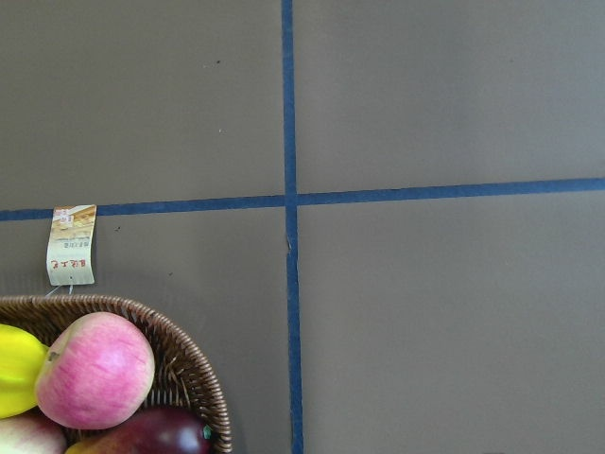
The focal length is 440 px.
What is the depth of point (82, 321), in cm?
32.5
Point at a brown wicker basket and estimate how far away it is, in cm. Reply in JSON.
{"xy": [185, 382], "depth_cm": 36.4}
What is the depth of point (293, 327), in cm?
37.0
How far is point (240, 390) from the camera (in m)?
0.37
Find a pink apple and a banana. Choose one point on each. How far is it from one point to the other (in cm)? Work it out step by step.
Pink apple: pixel (95, 377), depth: about 29.7 cm
Banana: pixel (22, 350), depth: about 33.6 cm
Offset across the image: about 7.6 cm
Depth offset = 33.6 - 29.7 = 3.9 cm
Total distance = sqrt(offset across the image^2 + depth offset^2) = sqrt(7.6^2 + 3.9^2) = 8.5 cm
